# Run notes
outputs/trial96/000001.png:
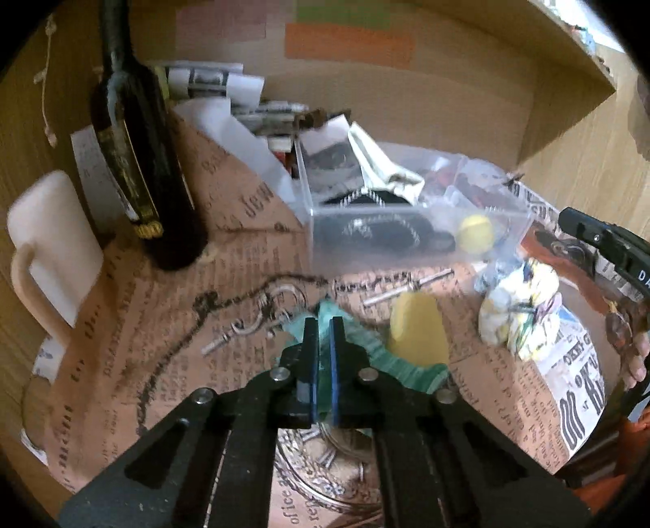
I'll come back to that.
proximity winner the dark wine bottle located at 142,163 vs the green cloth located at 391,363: green cloth
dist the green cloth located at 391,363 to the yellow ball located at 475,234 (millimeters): 164
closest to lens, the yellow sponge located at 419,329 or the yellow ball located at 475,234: yellow sponge
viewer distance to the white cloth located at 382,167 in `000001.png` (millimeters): 262
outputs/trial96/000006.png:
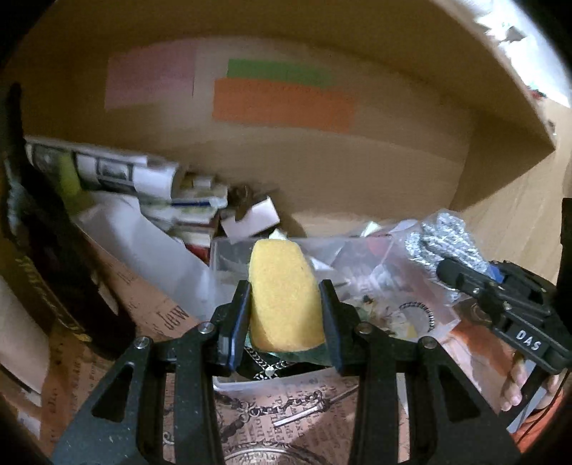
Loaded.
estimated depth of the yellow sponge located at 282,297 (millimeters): 105
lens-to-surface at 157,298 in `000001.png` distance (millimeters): 200
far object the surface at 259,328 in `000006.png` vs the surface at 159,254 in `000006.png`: surface at 159,254 in `000006.png`
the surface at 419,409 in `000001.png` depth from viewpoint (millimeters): 63
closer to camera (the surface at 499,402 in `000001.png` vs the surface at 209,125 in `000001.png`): surface at 499,402 in `000001.png`
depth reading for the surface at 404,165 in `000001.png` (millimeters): 329
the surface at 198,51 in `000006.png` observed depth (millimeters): 199
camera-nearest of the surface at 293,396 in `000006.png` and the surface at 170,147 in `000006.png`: surface at 293,396 in `000006.png`
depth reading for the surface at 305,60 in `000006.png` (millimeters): 232
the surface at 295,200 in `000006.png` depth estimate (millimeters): 358
